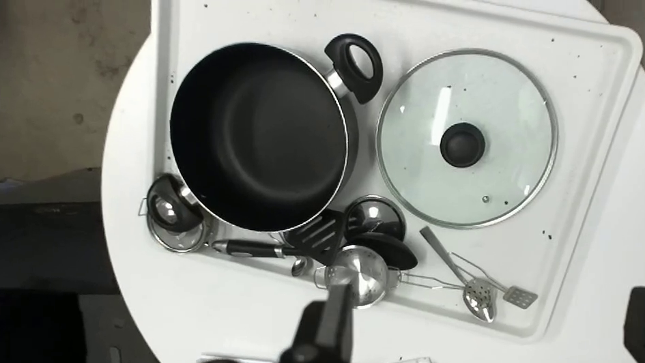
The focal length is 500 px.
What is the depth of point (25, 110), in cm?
165.4
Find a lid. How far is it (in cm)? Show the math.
Location: (467, 138)
Opposite edges: (378, 153), (556, 124)
Span in the image = sqrt((556 - 378)**2 + (153 - 124)**2) = 180 px
True span ~ 24.9 cm
Depth = focal length * true span / span in the image = 500 * 24.9 / 180 = 69.2 cm
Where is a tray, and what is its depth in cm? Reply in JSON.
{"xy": [576, 129], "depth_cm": 66.6}
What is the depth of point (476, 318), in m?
0.79
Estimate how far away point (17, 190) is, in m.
1.30
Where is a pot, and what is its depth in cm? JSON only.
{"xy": [263, 137], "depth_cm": 75.7}
